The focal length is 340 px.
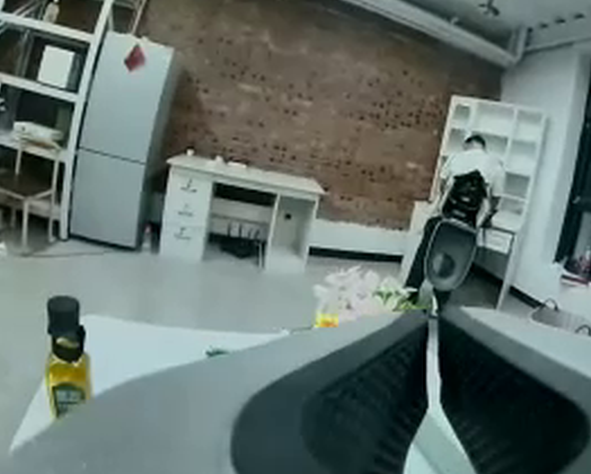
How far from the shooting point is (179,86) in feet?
9.95

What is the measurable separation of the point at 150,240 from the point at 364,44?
102.78 inches

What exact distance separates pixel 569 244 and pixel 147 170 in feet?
12.51

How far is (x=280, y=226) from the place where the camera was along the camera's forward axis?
334.3cm

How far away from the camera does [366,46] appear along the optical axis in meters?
3.04

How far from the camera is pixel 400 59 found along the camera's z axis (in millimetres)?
3104

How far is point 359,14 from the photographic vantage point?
2.93 metres

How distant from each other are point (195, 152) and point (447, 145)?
2.46 metres

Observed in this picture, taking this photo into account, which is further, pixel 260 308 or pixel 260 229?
pixel 260 229

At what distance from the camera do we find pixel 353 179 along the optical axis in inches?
136.55

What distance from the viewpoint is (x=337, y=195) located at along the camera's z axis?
350.0cm

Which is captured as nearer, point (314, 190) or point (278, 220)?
point (314, 190)

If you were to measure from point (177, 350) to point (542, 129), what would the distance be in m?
3.24

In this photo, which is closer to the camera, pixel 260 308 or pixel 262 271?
pixel 260 308

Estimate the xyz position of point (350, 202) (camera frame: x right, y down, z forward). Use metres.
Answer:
(0.549, -0.348, 3.540)

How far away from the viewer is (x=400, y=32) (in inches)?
118.59

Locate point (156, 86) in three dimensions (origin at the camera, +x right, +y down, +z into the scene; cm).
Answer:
(-106.8, -100.9, 246.1)

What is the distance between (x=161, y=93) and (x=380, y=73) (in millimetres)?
2032

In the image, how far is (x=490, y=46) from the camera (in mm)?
2743

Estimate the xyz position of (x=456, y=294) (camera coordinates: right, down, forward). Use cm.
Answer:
(146.2, 61.0, 306.1)

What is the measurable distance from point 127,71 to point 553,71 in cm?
383.2
